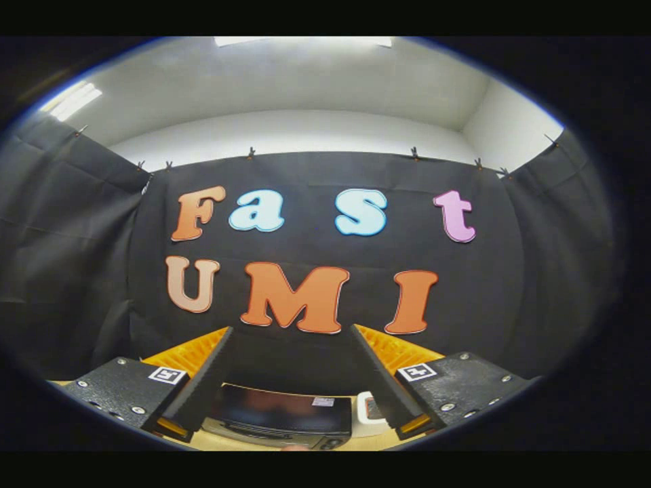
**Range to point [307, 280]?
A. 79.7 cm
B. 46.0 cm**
A. 79.7 cm

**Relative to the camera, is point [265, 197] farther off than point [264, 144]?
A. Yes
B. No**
B. No

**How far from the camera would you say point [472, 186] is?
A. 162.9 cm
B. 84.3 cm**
B. 84.3 cm

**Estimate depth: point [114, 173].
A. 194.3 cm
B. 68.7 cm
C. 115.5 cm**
B. 68.7 cm

